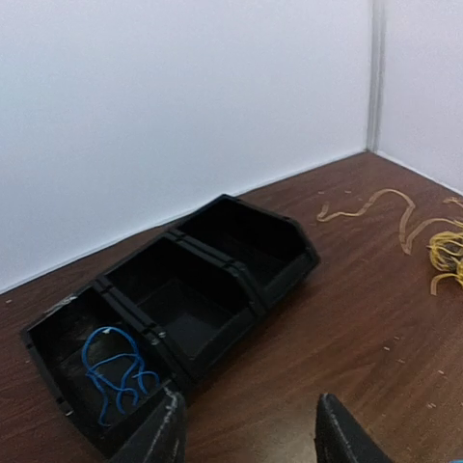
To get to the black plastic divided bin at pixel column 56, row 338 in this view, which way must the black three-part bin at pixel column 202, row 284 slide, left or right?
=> Left
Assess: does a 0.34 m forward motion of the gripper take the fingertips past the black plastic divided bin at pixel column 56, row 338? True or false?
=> True
